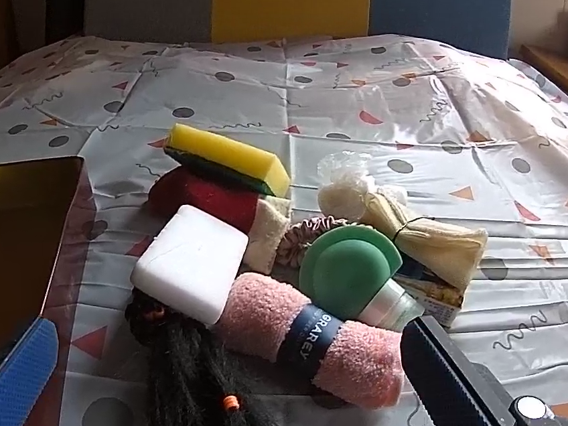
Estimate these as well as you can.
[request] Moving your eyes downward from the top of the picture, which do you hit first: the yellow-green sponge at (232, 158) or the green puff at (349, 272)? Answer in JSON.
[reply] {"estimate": "the yellow-green sponge"}
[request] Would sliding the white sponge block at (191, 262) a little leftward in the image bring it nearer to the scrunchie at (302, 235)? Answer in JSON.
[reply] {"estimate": "no"}
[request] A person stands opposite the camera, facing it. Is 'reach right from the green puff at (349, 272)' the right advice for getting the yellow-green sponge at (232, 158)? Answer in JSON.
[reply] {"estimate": "yes"}
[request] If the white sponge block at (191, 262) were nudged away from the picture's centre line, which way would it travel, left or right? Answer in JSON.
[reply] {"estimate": "left"}
